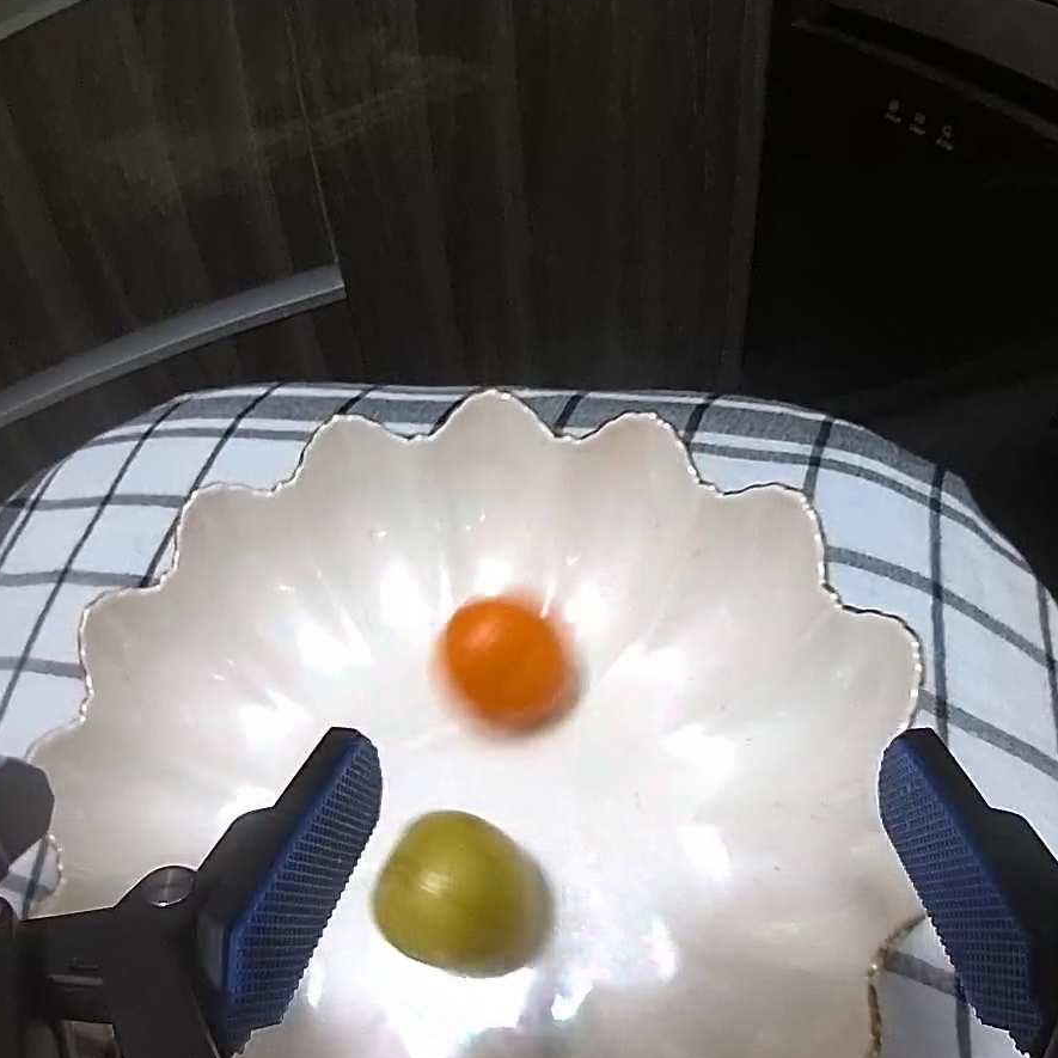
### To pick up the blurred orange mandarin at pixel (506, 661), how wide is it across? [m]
0.041 metres

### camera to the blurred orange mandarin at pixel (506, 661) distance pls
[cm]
24.1 centimetres

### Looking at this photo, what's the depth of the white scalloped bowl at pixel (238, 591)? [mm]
258 millimetres

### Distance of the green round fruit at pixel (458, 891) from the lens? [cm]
18.0 centimetres

